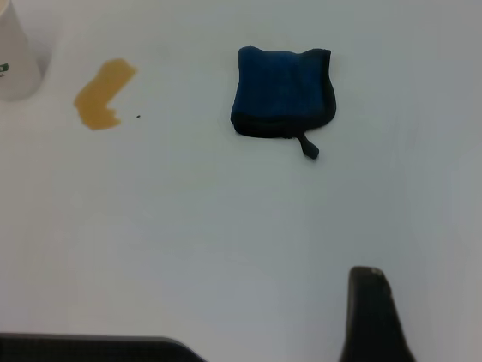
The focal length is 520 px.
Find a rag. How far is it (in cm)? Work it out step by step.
Position in the image: (282, 92)
Edges: (235, 93), (335, 106)
Span in pixels = √((335 - 235)² + (106 - 93)²) = 101 px
Physical span ≈ 11.3 cm
Depth = focal length · physical span / span in pixels = 520 · 11.3 / 101 = 58.2 cm
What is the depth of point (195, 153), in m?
0.56
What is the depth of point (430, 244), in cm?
49.5
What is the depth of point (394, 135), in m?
0.56
